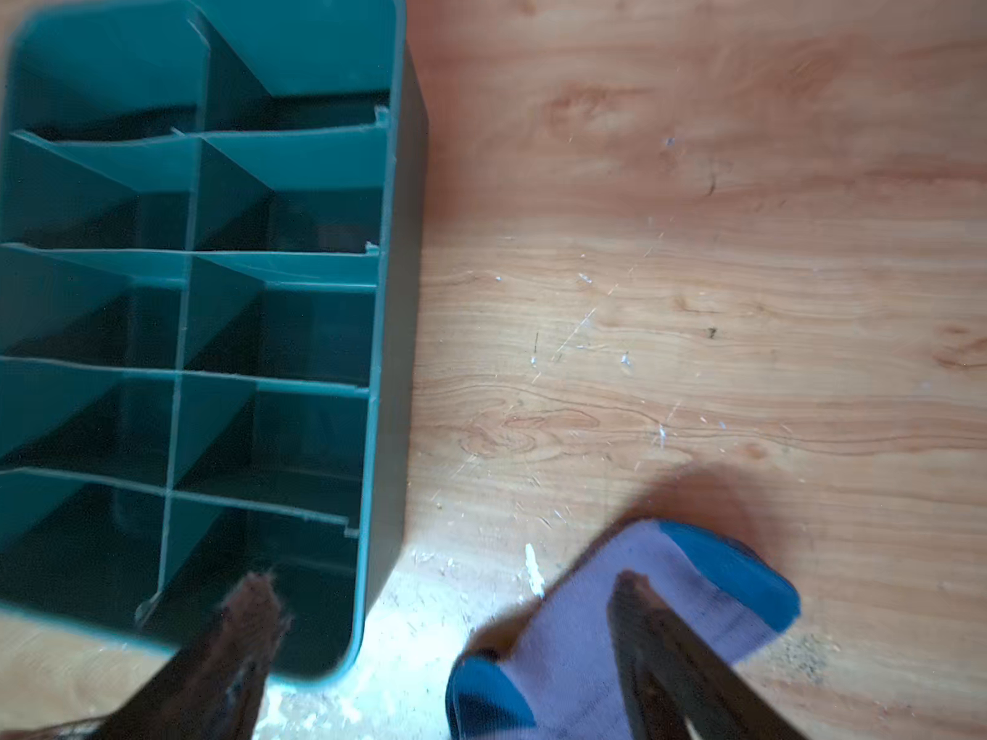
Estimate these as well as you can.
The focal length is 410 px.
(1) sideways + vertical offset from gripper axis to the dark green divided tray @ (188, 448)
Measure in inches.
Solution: left: 5.5 in and down: 2.2 in
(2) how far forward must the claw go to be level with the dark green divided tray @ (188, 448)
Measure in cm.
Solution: 12.3 cm
